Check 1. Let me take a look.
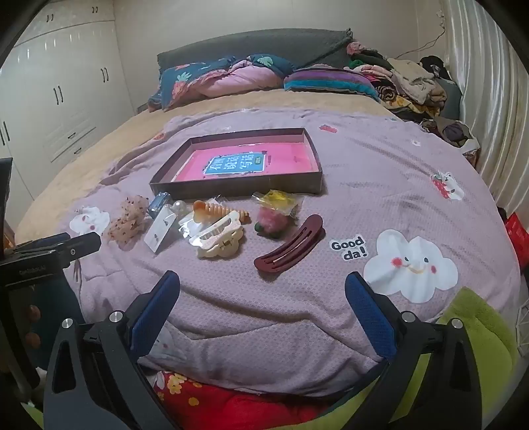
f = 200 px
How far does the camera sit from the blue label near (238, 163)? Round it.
41 cm
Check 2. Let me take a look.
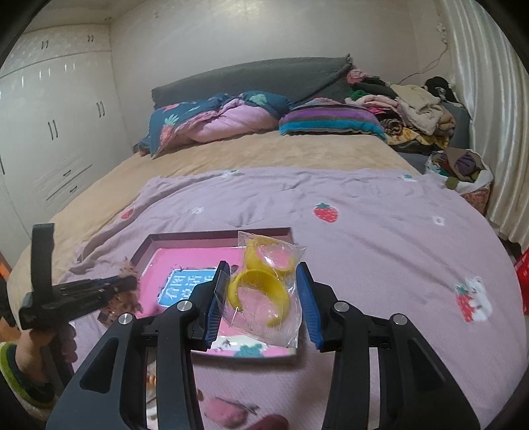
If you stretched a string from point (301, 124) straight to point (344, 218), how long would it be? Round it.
82 cm
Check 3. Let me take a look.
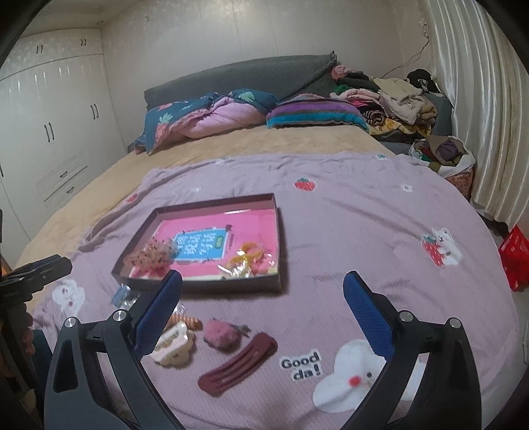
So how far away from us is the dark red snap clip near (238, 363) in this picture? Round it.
19 cm
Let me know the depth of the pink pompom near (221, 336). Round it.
21 cm
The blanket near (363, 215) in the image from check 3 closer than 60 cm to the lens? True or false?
True
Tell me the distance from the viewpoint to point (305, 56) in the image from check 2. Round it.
154 cm
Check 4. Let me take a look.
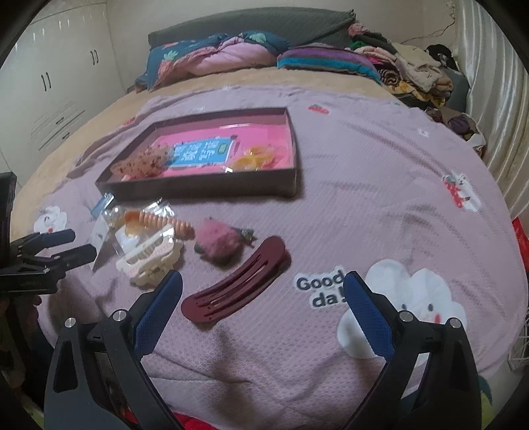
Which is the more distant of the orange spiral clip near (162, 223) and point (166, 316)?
The orange spiral clip near (162, 223)
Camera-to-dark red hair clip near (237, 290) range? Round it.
17 cm
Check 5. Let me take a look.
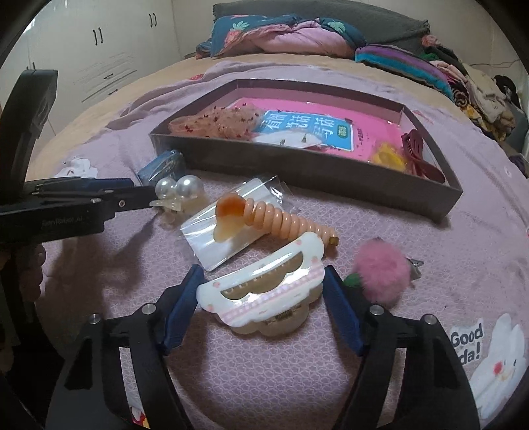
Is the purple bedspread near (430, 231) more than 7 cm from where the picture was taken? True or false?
True
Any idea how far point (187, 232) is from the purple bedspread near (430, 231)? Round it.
19 cm
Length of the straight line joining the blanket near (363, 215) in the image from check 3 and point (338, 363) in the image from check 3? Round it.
29 cm
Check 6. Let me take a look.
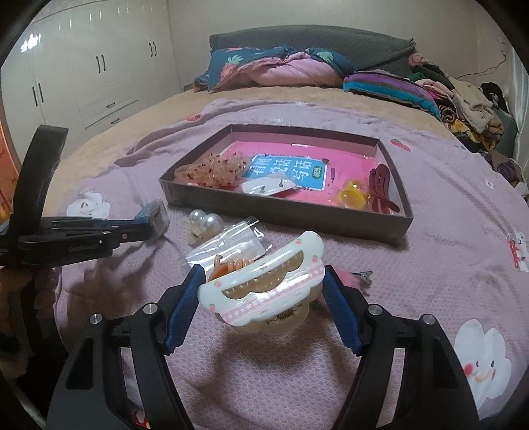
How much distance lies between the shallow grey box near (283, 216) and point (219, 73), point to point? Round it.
136 cm
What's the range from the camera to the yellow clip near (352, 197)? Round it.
22 cm
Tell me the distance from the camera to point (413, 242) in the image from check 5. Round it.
13 cm
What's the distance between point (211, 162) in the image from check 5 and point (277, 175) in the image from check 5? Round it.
6 cm
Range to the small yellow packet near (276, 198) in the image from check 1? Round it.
28 cm
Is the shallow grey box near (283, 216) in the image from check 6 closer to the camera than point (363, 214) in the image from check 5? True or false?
False
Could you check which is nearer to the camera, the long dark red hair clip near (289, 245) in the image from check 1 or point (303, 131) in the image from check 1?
The long dark red hair clip near (289, 245) in the image from check 1
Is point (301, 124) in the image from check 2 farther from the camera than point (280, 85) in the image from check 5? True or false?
True
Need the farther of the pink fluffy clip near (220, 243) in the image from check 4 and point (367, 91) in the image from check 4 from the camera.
Point (367, 91) in the image from check 4
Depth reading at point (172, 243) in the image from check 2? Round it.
40 cm
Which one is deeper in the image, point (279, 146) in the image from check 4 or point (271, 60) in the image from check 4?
Point (271, 60) in the image from check 4
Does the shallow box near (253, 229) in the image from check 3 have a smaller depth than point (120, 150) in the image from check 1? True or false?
True
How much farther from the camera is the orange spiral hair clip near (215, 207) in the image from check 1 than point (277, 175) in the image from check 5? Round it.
12 cm
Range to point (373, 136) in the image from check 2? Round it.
94 cm
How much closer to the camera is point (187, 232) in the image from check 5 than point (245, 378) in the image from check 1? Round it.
6 cm
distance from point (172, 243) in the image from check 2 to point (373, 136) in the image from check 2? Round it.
108 cm
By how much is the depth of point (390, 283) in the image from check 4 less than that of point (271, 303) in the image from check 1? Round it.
5 cm
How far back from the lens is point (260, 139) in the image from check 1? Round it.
49 cm
